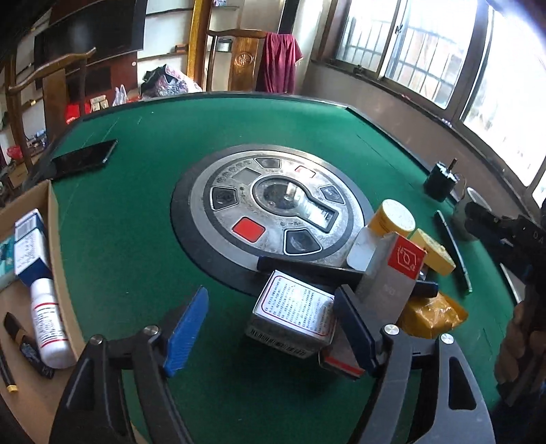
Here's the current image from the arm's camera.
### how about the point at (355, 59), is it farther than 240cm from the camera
no

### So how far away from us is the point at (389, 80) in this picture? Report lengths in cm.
101.1cm

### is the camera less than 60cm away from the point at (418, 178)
yes

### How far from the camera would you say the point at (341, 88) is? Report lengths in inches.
52.0in

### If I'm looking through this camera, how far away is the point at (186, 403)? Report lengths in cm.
8.9cm

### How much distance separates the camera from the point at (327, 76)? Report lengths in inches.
54.9in

